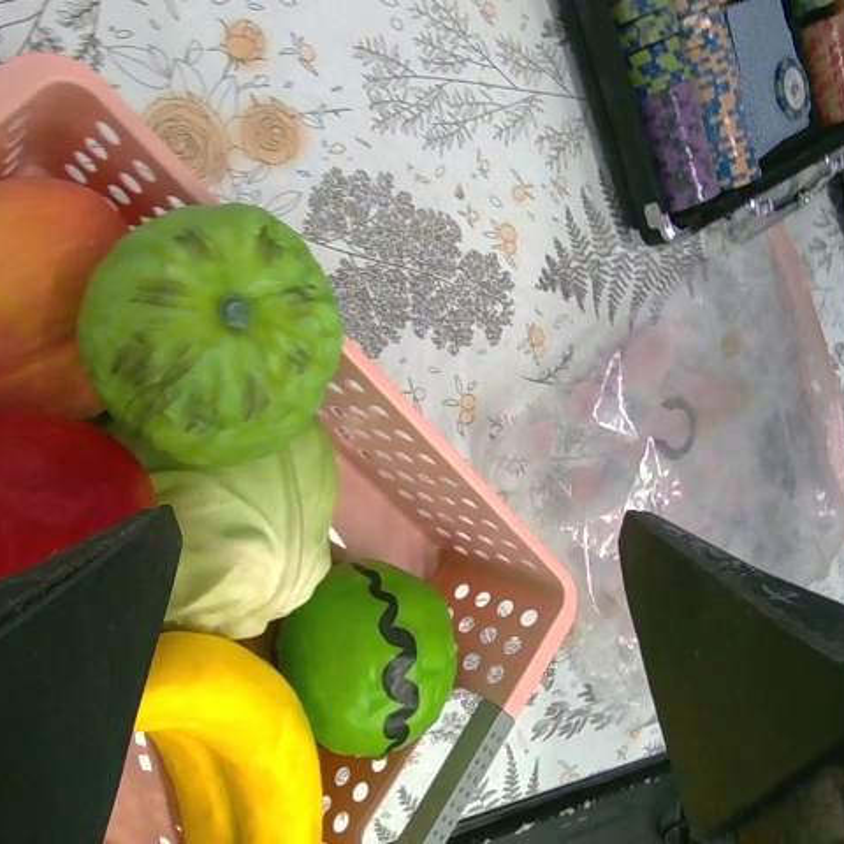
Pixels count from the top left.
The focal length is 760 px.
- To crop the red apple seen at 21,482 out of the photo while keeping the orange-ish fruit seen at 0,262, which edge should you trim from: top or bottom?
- bottom
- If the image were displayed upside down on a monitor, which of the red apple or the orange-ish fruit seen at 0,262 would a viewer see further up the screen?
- the red apple
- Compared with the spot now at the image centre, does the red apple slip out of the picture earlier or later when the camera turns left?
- later
